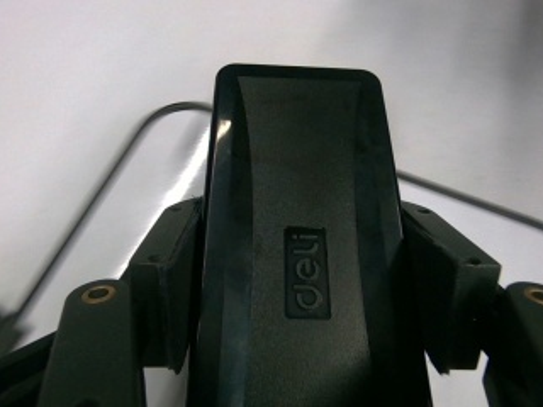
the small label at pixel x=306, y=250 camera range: 79 mm.
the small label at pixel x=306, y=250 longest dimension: 19 mm.
